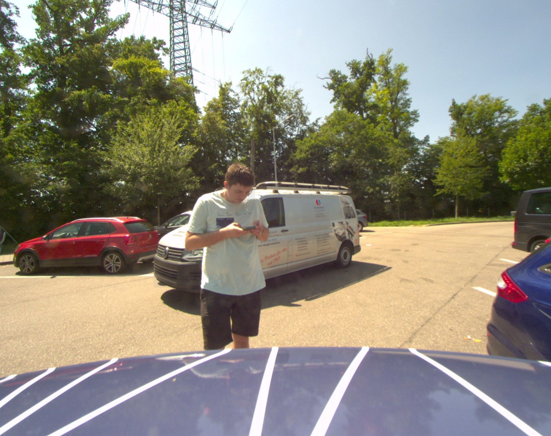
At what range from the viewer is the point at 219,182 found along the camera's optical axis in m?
23.0

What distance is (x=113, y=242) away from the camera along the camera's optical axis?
22.6 ft

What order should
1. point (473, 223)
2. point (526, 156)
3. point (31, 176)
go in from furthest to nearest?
point (526, 156), point (473, 223), point (31, 176)

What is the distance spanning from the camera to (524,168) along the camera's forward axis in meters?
24.6

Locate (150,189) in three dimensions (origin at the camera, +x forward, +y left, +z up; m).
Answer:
(16.68, 7.76, 1.80)

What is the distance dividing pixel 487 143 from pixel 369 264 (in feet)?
144

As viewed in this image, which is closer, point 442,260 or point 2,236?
point 442,260

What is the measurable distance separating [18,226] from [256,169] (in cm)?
1946

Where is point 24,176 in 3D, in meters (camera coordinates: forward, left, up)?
(13.02, 12.23, 2.05)

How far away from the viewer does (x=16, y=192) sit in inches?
514

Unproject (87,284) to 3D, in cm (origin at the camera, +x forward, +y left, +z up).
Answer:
(658, 460, -162)

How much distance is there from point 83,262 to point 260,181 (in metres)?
21.2

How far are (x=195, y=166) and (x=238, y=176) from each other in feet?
13.5

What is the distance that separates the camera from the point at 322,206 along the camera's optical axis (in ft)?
20.7

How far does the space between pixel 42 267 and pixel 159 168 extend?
9.86 metres

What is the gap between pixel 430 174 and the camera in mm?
33864

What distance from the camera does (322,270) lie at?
7316 millimetres

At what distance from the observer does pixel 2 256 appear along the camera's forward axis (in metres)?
10.6

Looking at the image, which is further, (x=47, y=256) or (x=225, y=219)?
(x=47, y=256)

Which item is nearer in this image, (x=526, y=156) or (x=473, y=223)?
(x=473, y=223)

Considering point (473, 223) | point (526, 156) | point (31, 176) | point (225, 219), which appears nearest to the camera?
point (225, 219)

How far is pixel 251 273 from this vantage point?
204 centimetres

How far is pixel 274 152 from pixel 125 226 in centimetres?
2433
